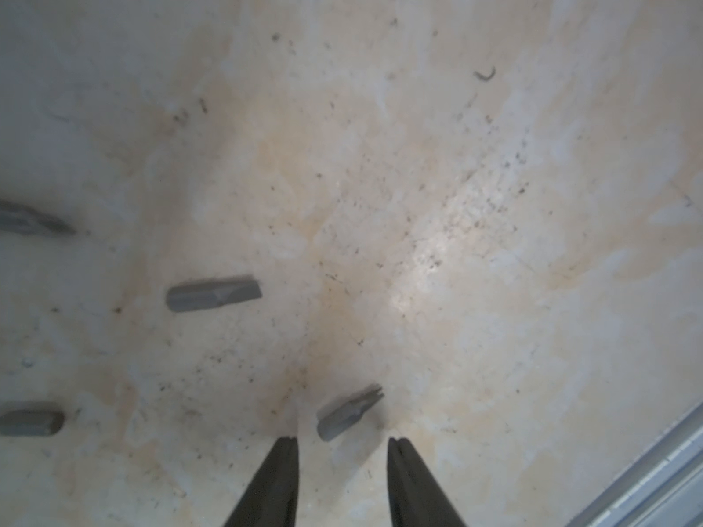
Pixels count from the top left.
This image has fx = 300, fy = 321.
the aluminium rail at (678, 479) depth: 12 centimeters
farther object (the spot at pixel (531, 280) | the spot at pixel (197, 72)): the spot at pixel (531, 280)
range the aluminium rail at (678, 479) to the spot at pixel (338, 32): 19 centimeters
